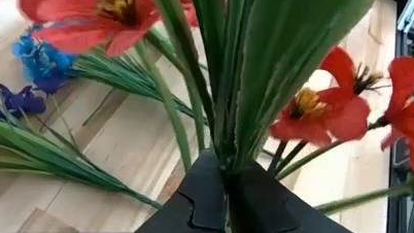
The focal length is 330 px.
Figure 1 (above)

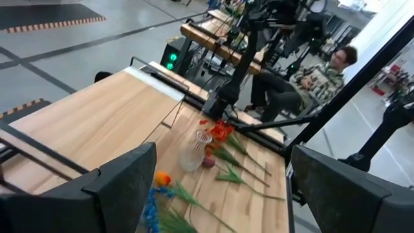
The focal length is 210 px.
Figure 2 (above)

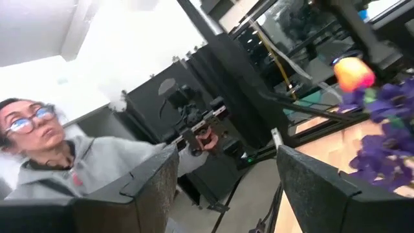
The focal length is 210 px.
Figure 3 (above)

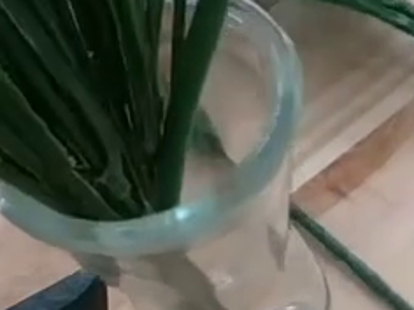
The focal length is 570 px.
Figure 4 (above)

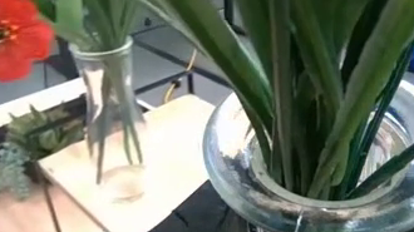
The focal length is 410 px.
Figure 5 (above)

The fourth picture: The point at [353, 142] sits 23.4 centimetres from the camera.
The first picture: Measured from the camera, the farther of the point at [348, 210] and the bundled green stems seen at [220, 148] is the point at [348, 210].
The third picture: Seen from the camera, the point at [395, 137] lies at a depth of 13.7 centimetres.
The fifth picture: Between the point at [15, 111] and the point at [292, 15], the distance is 82.5 centimetres.
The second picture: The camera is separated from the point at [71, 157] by 36.3 centimetres.
